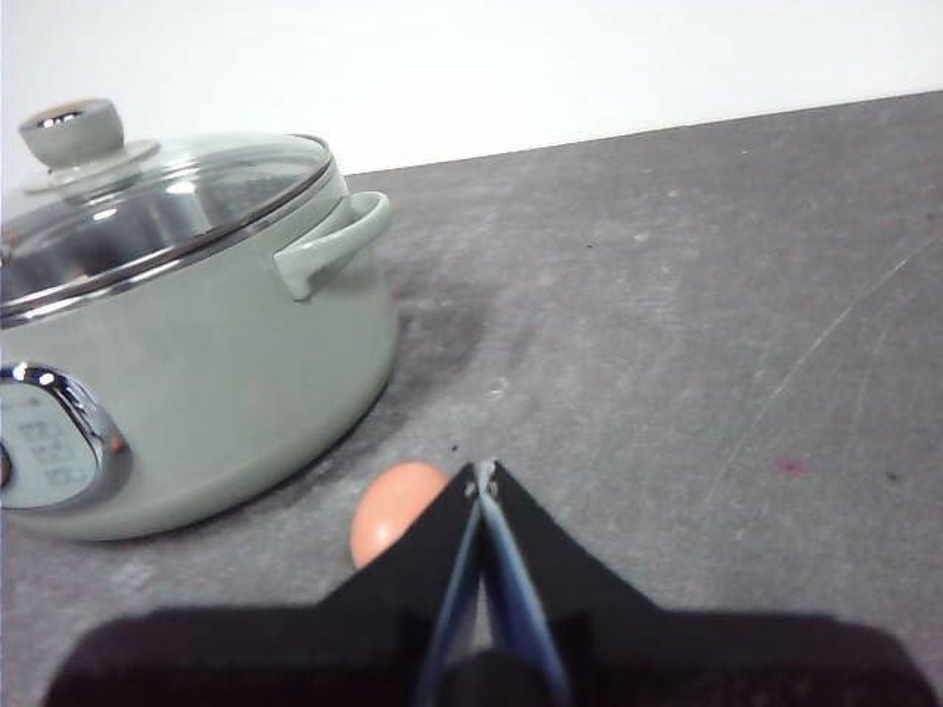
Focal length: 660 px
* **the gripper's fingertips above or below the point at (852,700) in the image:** Above
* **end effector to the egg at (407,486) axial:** 11.9 cm
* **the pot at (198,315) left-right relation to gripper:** Left
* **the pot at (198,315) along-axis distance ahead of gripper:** 15.1 cm
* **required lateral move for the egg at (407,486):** Left
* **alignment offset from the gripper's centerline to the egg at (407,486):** Left by 3.1 cm / down by 7.8 cm
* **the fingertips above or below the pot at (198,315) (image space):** Below
